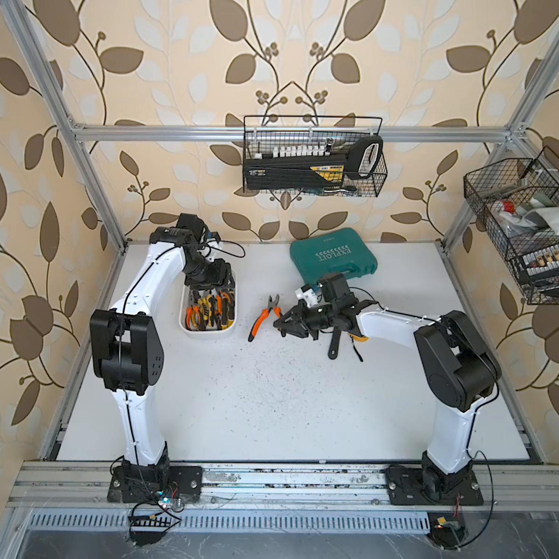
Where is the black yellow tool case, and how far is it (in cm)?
(262, 173), 84.6 cm
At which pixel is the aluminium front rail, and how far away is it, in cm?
(35, 485), 76.6 cm
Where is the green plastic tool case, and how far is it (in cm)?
(340, 254), 113.3 cm
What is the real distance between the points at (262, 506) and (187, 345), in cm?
43.9
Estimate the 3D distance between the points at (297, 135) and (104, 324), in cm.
69.3
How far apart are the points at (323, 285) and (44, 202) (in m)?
0.72
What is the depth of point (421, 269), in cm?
115.2
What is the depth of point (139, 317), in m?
0.53
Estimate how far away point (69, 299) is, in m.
0.97
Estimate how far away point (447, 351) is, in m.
0.52
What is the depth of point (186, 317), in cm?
99.9
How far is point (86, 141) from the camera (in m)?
0.97
